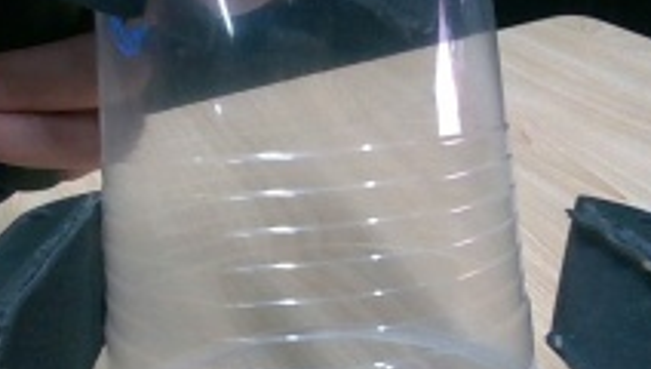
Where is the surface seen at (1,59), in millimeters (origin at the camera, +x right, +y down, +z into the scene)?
(-81, -31, 161)

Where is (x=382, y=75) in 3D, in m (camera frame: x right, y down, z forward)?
(0.006, -0.012, 0.077)

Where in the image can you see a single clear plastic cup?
(314,287)

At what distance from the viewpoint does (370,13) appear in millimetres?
76

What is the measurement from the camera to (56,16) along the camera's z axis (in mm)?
160

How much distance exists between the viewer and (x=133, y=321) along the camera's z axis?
8.1 cm

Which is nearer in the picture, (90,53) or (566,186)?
(90,53)

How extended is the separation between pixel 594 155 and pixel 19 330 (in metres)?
0.389

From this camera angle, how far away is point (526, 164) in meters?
0.397

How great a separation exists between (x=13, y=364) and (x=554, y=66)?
50.6 centimetres

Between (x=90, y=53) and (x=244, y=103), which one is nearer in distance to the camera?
(x=244, y=103)

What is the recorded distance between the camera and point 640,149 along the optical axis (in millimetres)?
411

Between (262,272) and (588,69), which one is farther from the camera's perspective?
(588,69)

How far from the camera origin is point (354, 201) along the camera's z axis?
3.02 inches

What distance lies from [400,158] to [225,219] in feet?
0.070

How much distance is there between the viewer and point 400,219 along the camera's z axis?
78 millimetres

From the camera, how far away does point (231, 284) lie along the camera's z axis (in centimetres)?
7.7
